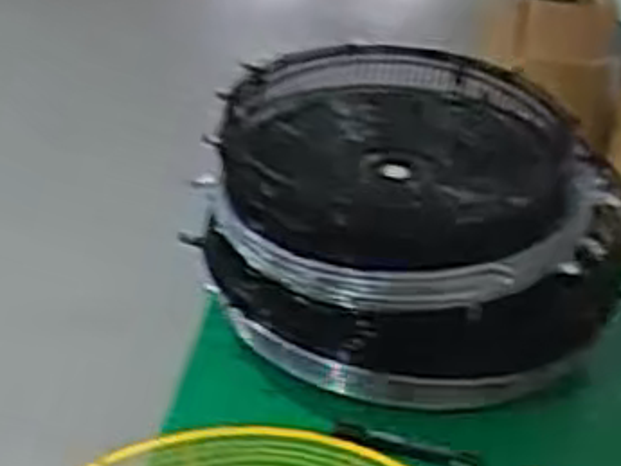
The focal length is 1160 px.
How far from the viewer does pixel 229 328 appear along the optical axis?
1.21 meters

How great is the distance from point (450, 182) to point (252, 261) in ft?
0.74

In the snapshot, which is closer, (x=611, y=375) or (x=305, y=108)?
(x=611, y=375)

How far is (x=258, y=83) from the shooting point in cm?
125.7

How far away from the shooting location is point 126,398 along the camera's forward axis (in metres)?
2.00

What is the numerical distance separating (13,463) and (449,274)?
1341 millimetres

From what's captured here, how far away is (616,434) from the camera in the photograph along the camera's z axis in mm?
1143

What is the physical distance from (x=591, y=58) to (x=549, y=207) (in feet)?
5.16

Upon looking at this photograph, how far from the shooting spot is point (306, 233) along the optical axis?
107.5cm

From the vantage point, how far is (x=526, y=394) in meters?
1.12

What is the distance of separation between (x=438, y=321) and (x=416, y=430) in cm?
13.6

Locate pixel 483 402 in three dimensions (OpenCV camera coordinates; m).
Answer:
(0.168, 0.165, 1.125)

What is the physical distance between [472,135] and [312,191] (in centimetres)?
22.4

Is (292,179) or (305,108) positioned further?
(305,108)

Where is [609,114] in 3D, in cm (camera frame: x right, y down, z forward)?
(70.1, -27.9, 268.1)

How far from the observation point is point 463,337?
1074 millimetres

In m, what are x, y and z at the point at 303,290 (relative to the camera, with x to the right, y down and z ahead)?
(-0.006, 0.054, 1.095)

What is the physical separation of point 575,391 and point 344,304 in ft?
0.82

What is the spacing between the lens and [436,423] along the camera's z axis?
1.13 metres

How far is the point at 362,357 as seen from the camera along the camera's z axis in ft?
3.56
